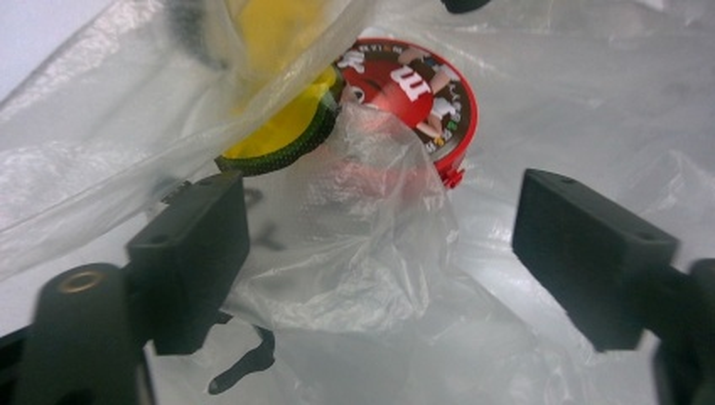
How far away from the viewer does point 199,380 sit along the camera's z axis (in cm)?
14.3

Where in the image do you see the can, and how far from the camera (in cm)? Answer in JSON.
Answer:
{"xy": [413, 90], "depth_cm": 12.6}

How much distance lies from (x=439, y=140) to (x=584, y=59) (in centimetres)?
21.4

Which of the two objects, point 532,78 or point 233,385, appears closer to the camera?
point 233,385

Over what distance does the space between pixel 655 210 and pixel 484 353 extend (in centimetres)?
13.2

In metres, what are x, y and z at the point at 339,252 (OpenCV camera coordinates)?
(-0.005, 0.013, 0.100)

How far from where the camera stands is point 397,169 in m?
0.102

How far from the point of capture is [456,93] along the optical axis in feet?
0.421

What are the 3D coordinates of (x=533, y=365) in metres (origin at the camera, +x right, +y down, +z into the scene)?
(0.074, 0.068, 0.153)

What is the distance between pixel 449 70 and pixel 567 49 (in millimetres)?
187

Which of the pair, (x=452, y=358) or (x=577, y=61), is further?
(x=577, y=61)

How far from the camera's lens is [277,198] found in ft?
0.334

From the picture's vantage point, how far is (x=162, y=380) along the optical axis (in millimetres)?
143

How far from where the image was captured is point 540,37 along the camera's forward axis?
0.269m

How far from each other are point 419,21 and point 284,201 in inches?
8.73

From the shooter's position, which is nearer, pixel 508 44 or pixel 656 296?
pixel 656 296

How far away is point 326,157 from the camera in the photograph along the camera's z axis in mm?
103

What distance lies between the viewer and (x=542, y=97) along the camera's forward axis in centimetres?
23.8
